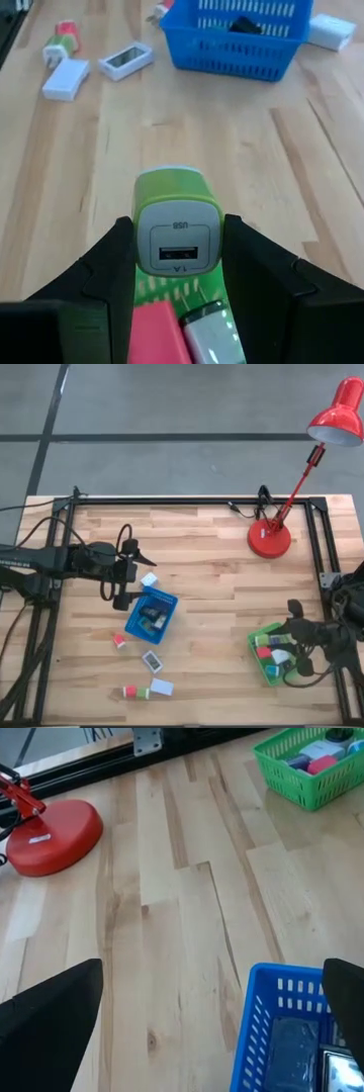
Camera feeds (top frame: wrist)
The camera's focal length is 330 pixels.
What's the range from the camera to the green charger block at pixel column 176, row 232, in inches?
4.1
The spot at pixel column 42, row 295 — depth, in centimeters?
6.0
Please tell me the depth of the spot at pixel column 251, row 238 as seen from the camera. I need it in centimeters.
8.9
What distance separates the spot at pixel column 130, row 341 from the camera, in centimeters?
17.6
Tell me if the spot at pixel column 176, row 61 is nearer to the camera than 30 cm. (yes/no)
No
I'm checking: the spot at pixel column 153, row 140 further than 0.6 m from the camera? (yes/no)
No
